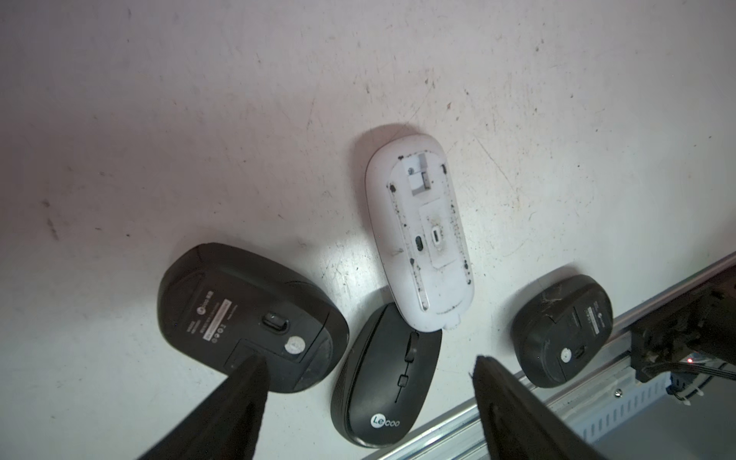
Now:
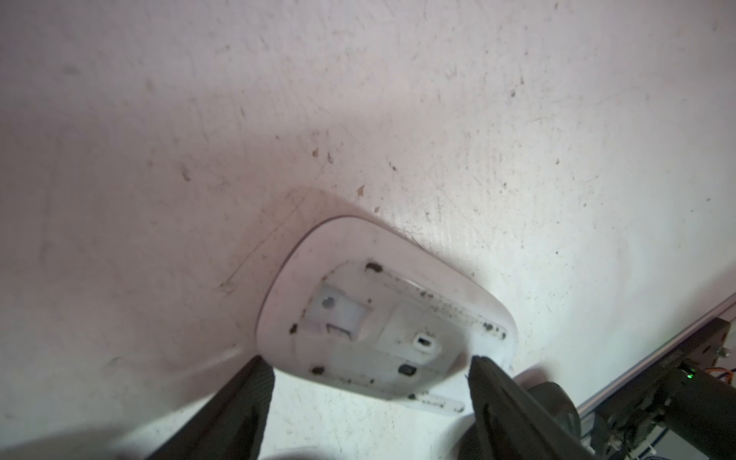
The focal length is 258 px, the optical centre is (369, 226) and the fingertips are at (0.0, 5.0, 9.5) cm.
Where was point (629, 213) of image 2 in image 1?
[635, 141]
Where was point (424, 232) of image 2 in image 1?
[485, 137]
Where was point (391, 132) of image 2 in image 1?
[466, 70]
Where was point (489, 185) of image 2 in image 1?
[525, 109]
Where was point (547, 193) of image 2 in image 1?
[566, 118]
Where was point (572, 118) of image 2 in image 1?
[579, 65]
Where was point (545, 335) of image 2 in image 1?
[576, 237]
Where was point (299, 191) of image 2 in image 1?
[417, 104]
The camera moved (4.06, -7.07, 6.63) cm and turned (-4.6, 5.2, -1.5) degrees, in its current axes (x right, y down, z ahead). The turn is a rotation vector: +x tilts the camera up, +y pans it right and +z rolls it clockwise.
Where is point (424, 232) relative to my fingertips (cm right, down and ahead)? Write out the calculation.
In image 1: (485, 137)
Lens distortion: small, but non-square pixels can throw off triangulation
Depth by eye: about 10.9 cm
Right of the camera = (x - centre x) * depth / focal length = (424 - 369) * 10.9 / 258 = 2.3 cm
Down from the camera = (y - centre y) * depth / focal length = (232 - 226) * 10.9 / 258 = 0.3 cm
Offset = (right, down, depth) - fingertips = (2.3, 0.3, 10.9) - (0.0, 5.0, 9.5) = (2.3, -4.7, 1.4) cm
Would the fingertips close on that exact spot? no
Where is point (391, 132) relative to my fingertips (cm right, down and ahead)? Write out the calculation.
In image 1: (466, 70)
Lens distortion: small, but non-square pixels can throw off triangulation
Depth by eye: about 9.2 cm
Right of the camera = (x - centre x) * depth / focal length = (391 - 369) * 9.2 / 258 = 0.8 cm
Down from the camera = (y - centre y) * depth / focal length = (132 - 226) * 9.2 / 258 = -3.4 cm
Offset = (right, down, depth) - fingertips = (0.8, -3.4, 9.2) - (0.0, 5.0, 9.5) = (0.8, -8.4, -0.3) cm
Would the fingertips close on that exact spot? no
